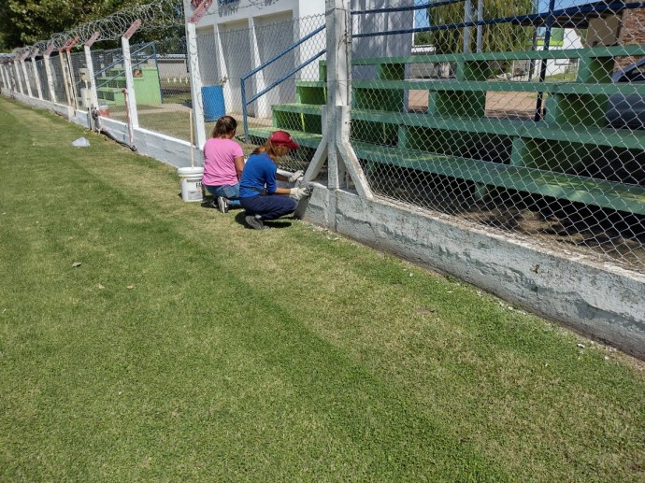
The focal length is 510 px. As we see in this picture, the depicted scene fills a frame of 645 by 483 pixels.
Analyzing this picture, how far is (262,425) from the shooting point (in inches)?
99.4

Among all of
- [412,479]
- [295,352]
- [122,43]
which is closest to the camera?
[412,479]

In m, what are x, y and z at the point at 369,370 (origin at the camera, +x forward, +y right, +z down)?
(2.93, 0.27, 0.74)

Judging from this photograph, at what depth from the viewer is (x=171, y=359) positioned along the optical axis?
3078mm

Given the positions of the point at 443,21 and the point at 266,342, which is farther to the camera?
the point at 443,21

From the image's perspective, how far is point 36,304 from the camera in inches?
150

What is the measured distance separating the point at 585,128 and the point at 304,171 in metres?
3.05

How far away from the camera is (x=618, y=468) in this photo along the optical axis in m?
2.22

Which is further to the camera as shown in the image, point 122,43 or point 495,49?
point 122,43

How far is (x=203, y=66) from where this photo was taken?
1419 cm

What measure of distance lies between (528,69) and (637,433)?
3.37m

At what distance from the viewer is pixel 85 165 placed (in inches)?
353

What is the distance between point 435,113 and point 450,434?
11.8ft

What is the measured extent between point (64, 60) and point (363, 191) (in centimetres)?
1341

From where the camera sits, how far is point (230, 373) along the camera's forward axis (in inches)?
115

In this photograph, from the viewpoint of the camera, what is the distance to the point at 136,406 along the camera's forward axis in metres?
2.67

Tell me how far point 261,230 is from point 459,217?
2039mm

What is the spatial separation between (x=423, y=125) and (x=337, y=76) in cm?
99

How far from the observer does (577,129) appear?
4.01 meters

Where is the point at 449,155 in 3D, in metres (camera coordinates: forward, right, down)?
(5.56, 1.38, -0.94)

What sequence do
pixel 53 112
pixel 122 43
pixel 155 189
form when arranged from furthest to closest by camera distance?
pixel 53 112 → pixel 122 43 → pixel 155 189

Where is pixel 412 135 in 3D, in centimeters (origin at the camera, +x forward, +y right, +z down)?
(563, 100, -117)

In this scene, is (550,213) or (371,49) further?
(371,49)
